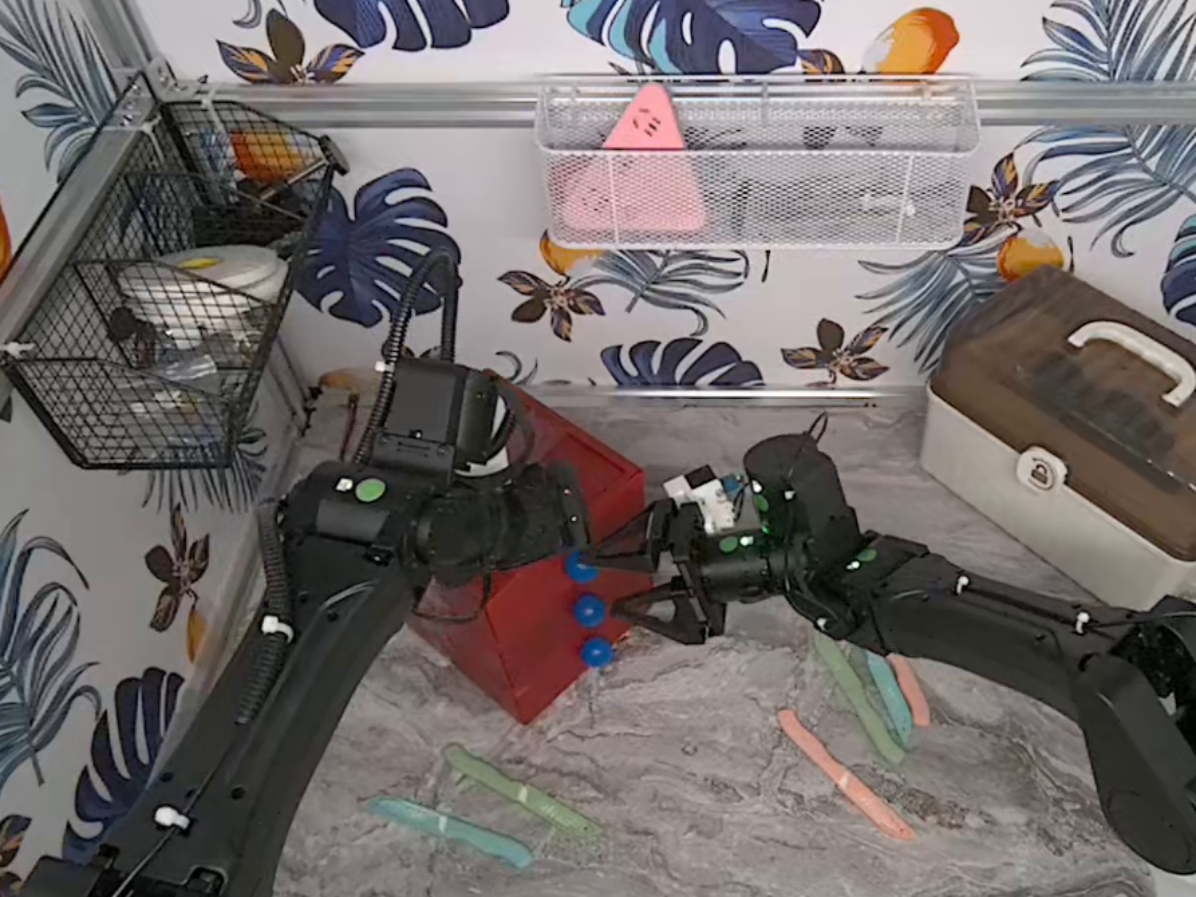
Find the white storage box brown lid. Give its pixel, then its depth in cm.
(1060, 394), 94.6 cm
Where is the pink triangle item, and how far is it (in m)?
(642, 192), 0.894 m
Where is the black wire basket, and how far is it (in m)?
(139, 324), 0.838 m
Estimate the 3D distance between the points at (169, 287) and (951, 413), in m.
0.733
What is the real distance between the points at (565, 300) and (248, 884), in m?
0.850
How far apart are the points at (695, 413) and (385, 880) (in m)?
0.629
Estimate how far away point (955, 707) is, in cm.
98.1
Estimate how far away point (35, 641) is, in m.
0.810
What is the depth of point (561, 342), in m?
1.222
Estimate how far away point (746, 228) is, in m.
0.923
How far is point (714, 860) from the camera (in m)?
0.886
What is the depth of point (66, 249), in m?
0.792
